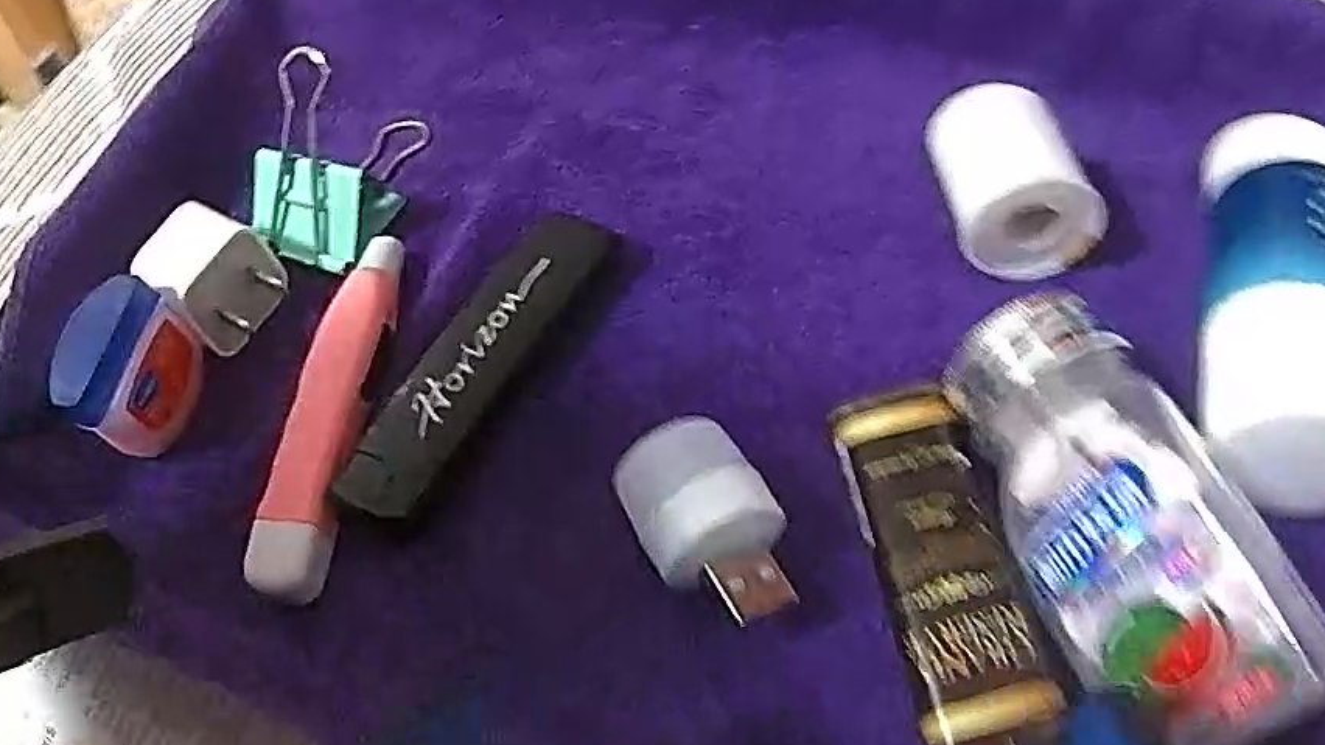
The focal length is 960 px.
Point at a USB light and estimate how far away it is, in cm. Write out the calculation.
Location: (699, 515)
Edge pixels: (654, 430), (763, 617)
Size in pixels = sqrt((763 - 654)**2 + (617 - 430)**2) = 216 px
Physical size ~ 3.5 cm
Distance from the camera = focal length * physical size / size in pixels = 960 * 3.5 / 216 = 15.6 cm
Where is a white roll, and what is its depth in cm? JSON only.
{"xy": [1013, 182], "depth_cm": 17.3}
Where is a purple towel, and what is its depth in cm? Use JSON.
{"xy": [755, 58], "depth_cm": 23.4}
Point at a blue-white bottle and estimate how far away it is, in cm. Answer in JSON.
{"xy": [1291, 318], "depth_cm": 14.3}
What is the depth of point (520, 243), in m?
0.20
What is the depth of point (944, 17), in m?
0.22
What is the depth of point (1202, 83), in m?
0.20
